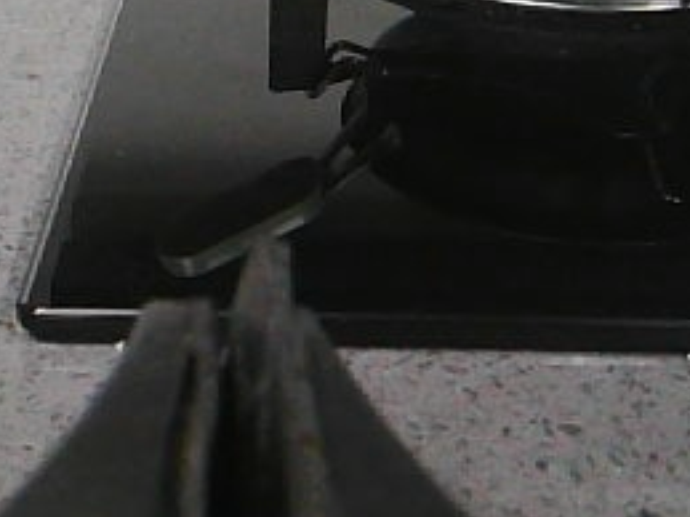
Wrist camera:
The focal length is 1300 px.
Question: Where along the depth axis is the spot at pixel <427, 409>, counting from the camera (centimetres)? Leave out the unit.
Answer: 23.9

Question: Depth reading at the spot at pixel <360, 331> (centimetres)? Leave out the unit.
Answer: 25.6

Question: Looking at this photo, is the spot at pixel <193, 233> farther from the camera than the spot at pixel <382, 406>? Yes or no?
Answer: Yes

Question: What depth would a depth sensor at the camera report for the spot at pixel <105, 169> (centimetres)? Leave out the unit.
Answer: 30.3

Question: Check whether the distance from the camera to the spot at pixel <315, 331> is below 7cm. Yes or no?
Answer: No

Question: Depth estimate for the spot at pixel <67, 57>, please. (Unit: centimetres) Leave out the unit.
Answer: 36.4

